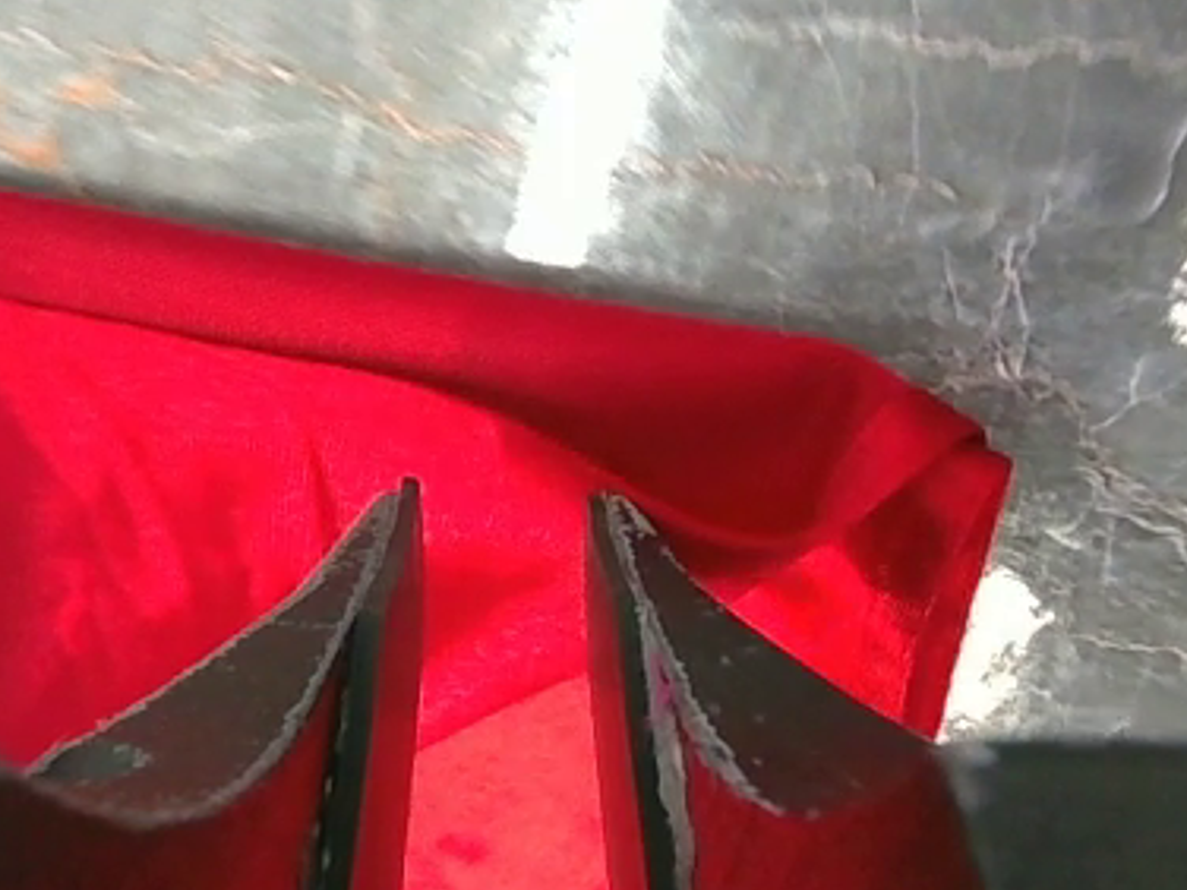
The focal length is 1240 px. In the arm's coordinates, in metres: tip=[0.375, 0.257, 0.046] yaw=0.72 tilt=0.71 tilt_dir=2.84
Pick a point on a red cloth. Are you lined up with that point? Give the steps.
Red cloth: at (29, 443)
Where the gripper would land if lowered vertically: (587, 448)
Error right in the picture ≈ -0.106 m
Error up in the picture ≈ -0.015 m
Picture right, in the arm's axes = (cos(yaw), sin(yaw)) = (cos(0.72), sin(0.72)) = (0.752, 0.659)
Picture up, in the arm's axes = (-sin(yaw), cos(yaw)) = (-0.659, 0.752)
Move = error right × picture right + error up × picture up = -0.106 × (0.752, 0.659) + (-0.015) × (-0.659, 0.752) = (-0.070, -0.081) m
Target = tip + move = (0.375, 0.257) + (-0.070, -0.081) = (0.305, 0.176) m
Distance to move = √((-0.070)² + (-0.081)²) = 0.107 m
Lined up (within 0.02 m)? 0.107 ≥ 0.02, so no
